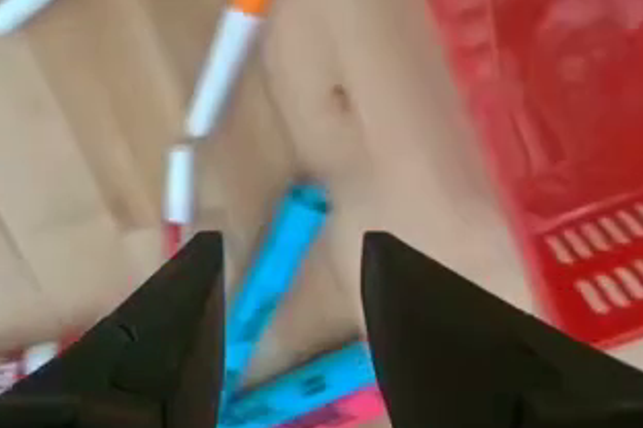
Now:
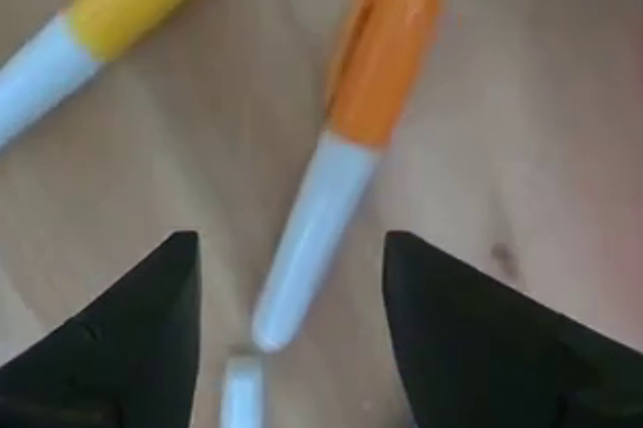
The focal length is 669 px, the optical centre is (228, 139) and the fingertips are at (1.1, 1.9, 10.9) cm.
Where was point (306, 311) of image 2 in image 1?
[220, 114]
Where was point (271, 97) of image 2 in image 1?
out of view
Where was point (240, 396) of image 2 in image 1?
[177, 167]
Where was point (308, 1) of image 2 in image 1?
out of view
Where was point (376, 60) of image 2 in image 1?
out of view
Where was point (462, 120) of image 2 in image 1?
[313, 5]
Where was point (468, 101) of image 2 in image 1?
out of view
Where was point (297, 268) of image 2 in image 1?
[213, 86]
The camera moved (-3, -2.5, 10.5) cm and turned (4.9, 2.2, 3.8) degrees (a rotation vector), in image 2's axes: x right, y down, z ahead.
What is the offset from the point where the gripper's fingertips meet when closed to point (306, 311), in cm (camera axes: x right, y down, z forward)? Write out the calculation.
Same point in image 1: (220, 114)
Lens distortion: small
Corrected for the turn = (220, 114) rotated by (-4.9, -2.2, -3.8) degrees = (195, 173)
Parallax in y = 173 − 311 = -138 px
Pixels from centre = 173 − 139 = 34 px
Depth = (focal length × move down − pixels from centre × move ahead) / parallax = (669 × (-2.5) − 34 × 10.5) / (-138) = (-1672.5 − 357) / (-138) = -2029.5 / (-138) = 14.7 cm
Right of the camera = (x − centre x) × depth / focal length = (306 − 228) × 14.7 / 669 = 1.7 cm
Down from the camera = (y − centre y) × depth / focal length = (311 − 139) × 14.7 / 669 = 3.8 cm
From the fingertips = (right, down, depth) − fingertips = (1.7, 3.8, 14.7) − (1.1, 1.9, 10.9) = (0.6, 1.9, 3.8) cm
Is that point where the fingertips would close? no
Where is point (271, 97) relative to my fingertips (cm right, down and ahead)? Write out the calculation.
Same point in image 1: out of view, so can't triangulate
Depth by eye ≈ 13.5 cm
Right of the camera = (x − centre x) × depth / focal length = (271 − 228) × 13.5 / 669 = 0.9 cm
Down from the camera = (y − centre y) × depth / focal length = (97 − 139) × 13.5 / 669 = -0.8 cm
From the fingertips = (right, down, depth) − fingertips = (0.9, -0.8, 13.5) − (1.1, 1.9, 10.9) = (-0.2, -2.7, 2.6) cm
Is that point where the fingertips would close? no
